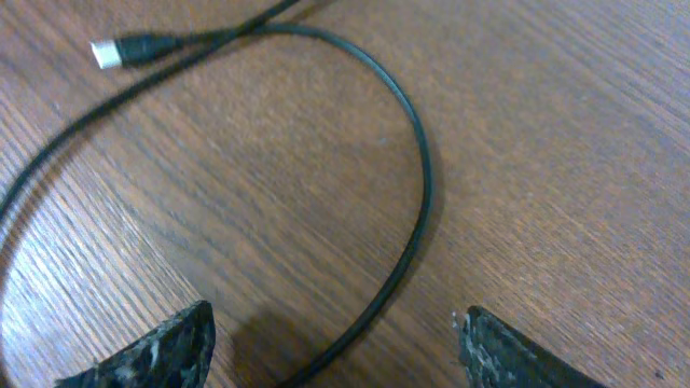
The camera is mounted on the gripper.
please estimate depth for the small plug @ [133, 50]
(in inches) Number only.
5.2
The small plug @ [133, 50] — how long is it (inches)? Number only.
1.3
